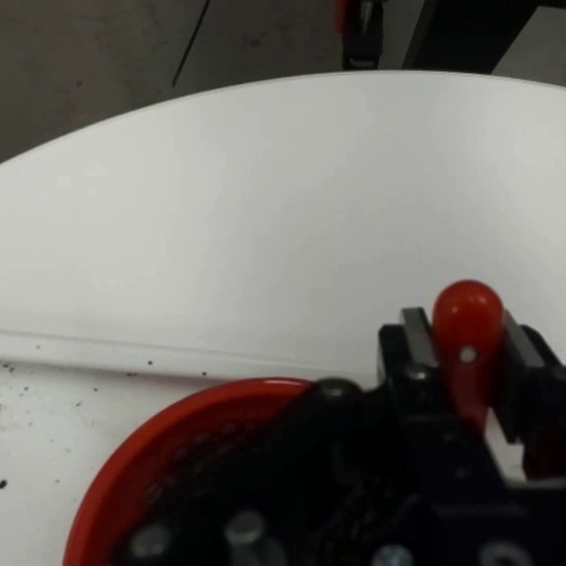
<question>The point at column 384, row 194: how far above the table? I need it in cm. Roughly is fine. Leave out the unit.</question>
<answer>0</answer>
